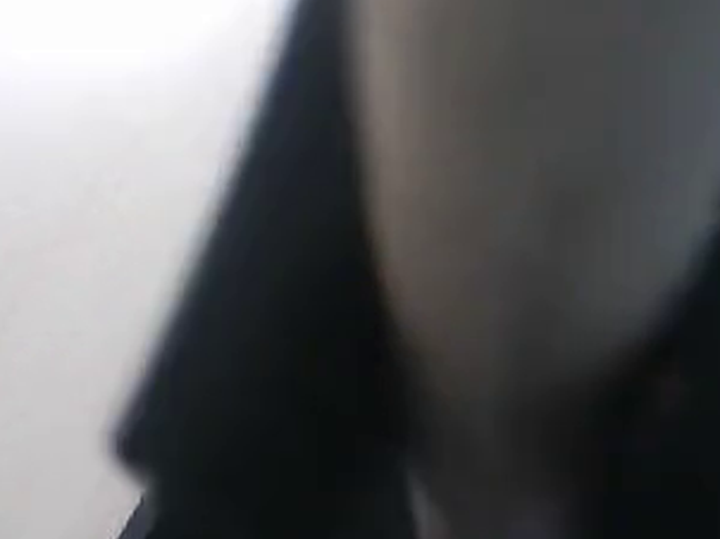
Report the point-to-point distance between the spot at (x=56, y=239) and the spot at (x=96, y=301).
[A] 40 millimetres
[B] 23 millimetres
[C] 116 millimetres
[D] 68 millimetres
B
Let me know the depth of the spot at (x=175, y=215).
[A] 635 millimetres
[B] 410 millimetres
B
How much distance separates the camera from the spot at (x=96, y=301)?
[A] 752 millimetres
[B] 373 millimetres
B
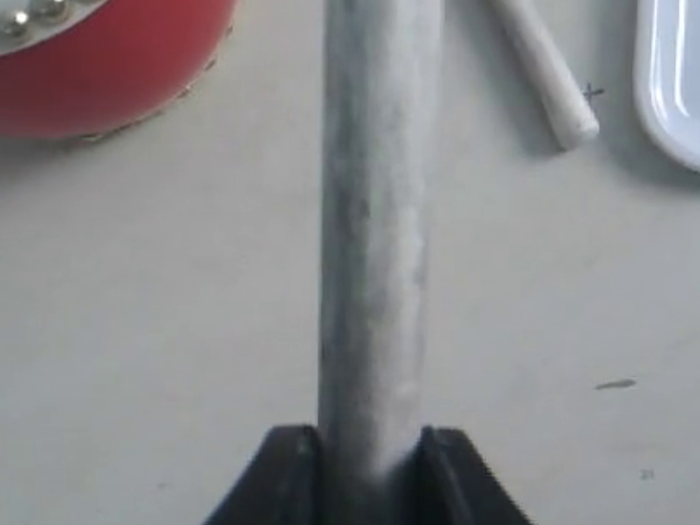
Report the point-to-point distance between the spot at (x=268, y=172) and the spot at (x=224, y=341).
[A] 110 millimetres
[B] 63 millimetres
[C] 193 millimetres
B
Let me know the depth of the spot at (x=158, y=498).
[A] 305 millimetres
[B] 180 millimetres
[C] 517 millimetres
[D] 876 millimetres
A
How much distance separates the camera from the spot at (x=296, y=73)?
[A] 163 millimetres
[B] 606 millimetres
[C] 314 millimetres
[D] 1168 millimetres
C
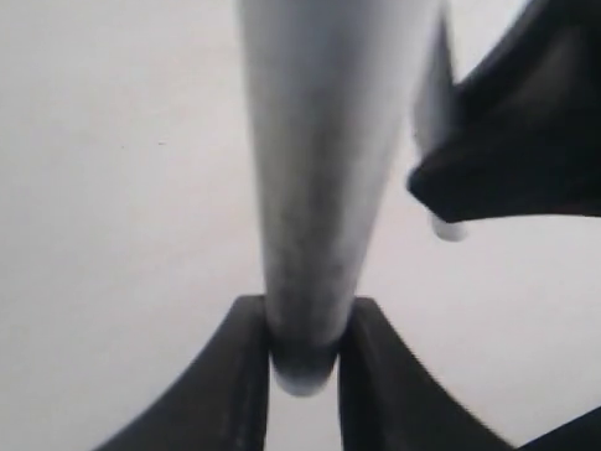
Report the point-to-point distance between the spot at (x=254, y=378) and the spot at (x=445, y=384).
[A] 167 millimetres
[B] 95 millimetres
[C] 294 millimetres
C
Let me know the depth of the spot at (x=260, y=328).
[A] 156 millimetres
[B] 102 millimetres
B
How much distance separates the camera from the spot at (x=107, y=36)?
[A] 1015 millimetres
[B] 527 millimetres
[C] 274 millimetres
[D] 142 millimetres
C
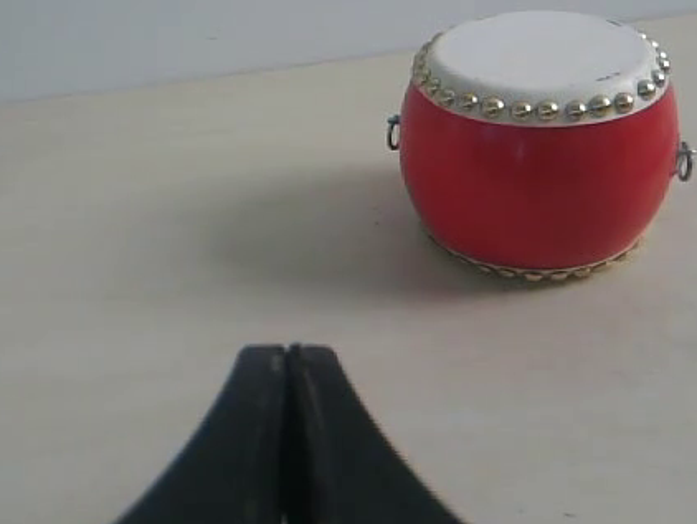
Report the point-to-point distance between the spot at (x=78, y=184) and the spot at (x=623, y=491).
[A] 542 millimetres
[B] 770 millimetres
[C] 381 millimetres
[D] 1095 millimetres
C
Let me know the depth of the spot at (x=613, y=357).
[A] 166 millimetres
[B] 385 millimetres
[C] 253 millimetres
B
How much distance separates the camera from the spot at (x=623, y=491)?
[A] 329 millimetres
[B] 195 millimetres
A
